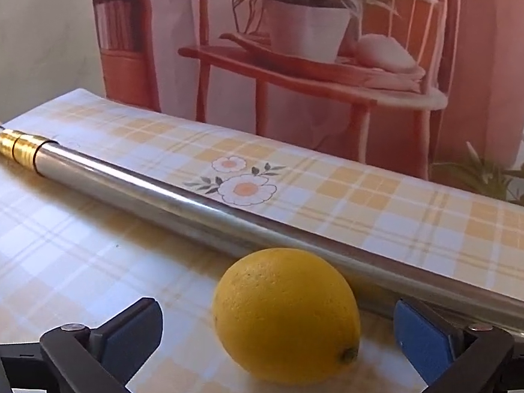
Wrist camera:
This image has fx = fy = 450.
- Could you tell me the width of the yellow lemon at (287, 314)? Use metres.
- 0.057 m
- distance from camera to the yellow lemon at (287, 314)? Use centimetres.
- 15.9 cm
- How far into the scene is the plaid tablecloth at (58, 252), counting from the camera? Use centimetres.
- 25.1 cm
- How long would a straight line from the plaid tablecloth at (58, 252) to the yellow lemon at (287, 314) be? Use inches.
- 6.5 in
